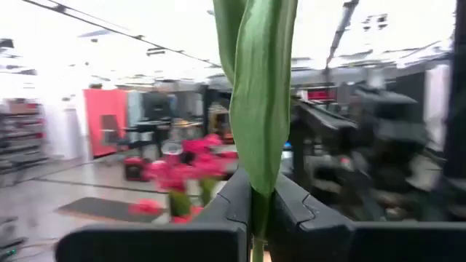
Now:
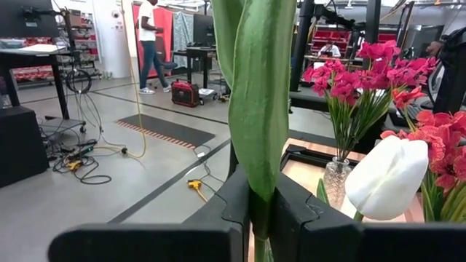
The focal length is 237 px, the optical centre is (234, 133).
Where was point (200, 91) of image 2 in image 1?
[153, 164]
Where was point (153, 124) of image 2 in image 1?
[99, 207]
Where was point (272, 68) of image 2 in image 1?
moved
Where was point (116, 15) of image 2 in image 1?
[65, 99]
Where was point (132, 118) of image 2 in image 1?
[76, 203]
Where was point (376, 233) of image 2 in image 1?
on the gripper
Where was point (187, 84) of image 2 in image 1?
[138, 158]
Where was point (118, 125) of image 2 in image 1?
[57, 214]
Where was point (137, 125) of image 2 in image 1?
[81, 211]
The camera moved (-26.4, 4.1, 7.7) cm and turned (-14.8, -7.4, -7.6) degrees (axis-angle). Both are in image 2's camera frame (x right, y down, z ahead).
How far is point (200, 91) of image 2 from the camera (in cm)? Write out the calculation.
In image 1: (153, 164)
Lens distortion: small
Without the rotation = (153, 164) rotated by (14.8, 7.4, 7.6) degrees = (186, 94)
Shift in x = 186 - 200 = -14 px
Pixels from centre = 186 - 234 = -48 px
Depth = (focal length × move right - pixels from centre × move ahead) / shift = (237 × (-26.4) - (-48) × 7.7) / (-14) = (-6256.8 - (-369.6)) / (-14) = -5887.2 / (-14) = 420.5 cm
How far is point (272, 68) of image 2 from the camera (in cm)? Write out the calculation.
In image 1: it moved, so can't triangulate
Estimated depth ≈ 7.5 cm
